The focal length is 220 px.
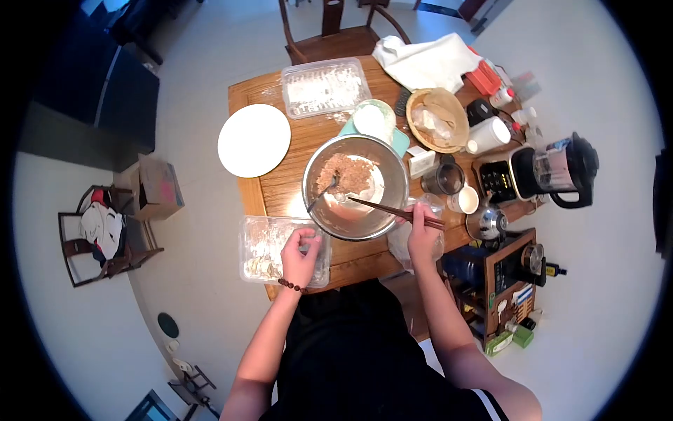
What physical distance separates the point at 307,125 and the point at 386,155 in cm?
28.0

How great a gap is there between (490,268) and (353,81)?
3.335 ft

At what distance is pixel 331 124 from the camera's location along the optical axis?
2.167ft

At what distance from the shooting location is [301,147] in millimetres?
658

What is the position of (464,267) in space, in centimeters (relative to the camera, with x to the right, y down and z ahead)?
(81.0, 41.0, 121.8)

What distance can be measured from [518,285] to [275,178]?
1341 millimetres

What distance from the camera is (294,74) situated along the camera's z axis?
648 millimetres

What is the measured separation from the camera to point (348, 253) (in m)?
0.664

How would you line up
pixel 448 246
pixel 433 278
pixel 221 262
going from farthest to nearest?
pixel 221 262
pixel 448 246
pixel 433 278

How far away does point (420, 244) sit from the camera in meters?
0.405

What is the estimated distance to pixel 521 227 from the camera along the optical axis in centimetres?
70.9

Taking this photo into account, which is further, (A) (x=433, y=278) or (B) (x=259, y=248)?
(B) (x=259, y=248)

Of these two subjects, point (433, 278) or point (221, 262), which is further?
point (221, 262)

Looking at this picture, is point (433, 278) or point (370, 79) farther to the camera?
point (370, 79)

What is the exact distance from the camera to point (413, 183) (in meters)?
0.686

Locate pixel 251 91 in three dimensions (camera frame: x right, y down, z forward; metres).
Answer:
(-0.315, -0.397, 0.629)

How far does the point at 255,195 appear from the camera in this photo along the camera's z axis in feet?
2.086

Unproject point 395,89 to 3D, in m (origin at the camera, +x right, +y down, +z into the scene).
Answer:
(0.199, -0.427, 0.695)

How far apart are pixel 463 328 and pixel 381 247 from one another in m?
0.390

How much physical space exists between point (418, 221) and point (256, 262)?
496mm

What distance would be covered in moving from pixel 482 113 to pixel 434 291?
0.644m

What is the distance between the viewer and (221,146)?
59.5cm

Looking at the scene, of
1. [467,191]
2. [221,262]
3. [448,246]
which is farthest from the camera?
[221,262]
